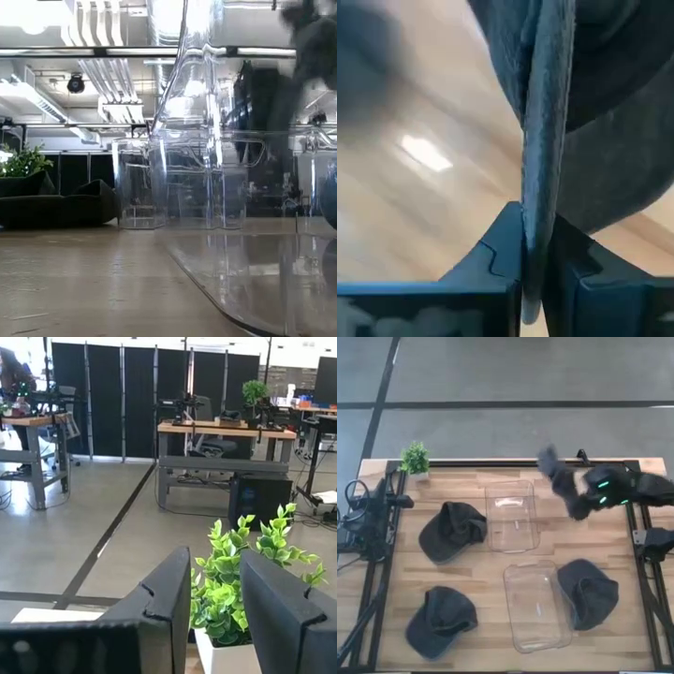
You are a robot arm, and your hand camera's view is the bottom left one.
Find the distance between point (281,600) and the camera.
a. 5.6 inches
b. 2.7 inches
b. 2.7 inches
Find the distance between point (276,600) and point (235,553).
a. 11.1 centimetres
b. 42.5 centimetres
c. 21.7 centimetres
c. 21.7 centimetres
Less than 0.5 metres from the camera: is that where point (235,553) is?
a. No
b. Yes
b. Yes
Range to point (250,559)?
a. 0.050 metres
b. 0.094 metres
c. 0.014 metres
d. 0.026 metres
b. 0.094 metres
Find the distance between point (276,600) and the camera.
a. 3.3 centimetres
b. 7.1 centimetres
b. 7.1 centimetres
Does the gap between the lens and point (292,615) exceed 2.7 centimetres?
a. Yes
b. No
a. Yes
